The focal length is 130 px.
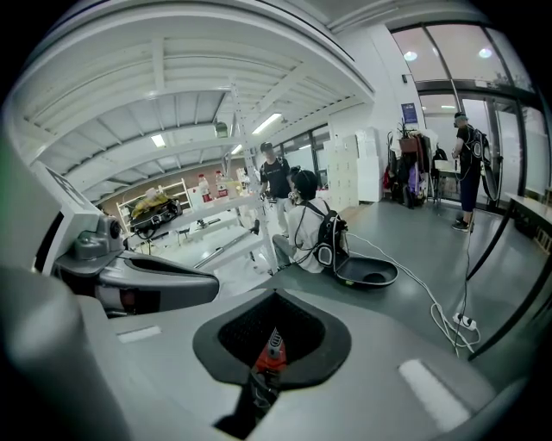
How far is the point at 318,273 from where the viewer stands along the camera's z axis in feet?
3.56

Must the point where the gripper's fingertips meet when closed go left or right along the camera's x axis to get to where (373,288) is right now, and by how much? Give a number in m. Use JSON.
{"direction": "right", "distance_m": 0.725}

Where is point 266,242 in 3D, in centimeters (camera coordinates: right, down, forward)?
(-7.7, 16.5, 111.0)

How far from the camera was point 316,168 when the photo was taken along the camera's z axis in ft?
15.23

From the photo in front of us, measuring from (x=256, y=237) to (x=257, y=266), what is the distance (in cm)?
60.4

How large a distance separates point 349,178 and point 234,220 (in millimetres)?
3063

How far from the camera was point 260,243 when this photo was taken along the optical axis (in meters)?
1.08

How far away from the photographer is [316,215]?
97.5cm

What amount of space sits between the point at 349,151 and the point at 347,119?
1032 millimetres

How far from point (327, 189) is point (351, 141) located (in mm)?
1848

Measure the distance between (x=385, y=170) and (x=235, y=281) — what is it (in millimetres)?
3851

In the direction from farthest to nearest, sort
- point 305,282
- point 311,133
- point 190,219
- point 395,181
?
1. point 311,133
2. point 395,181
3. point 305,282
4. point 190,219

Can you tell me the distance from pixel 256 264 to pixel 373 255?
4.375 ft

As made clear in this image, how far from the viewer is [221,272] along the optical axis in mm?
1558

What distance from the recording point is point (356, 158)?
2719 millimetres

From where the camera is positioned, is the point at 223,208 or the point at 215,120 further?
the point at 215,120

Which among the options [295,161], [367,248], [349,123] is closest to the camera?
[367,248]

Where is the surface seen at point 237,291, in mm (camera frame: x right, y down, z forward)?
(-389, 696, 1220)

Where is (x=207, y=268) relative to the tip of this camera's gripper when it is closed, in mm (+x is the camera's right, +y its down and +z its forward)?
(-486, 272, 749)

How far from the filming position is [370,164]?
8.167 ft

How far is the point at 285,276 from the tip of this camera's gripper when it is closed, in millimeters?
1134

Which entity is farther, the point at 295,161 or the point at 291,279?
the point at 295,161

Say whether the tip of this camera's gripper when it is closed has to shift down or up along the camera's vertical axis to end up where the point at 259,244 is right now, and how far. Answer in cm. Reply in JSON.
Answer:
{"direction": "down", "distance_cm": 12.1}

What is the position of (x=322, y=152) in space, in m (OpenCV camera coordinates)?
(1.659, -2.564, 4.228)

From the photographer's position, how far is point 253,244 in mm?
1046

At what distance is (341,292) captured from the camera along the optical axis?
0.84m

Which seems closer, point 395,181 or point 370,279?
point 370,279
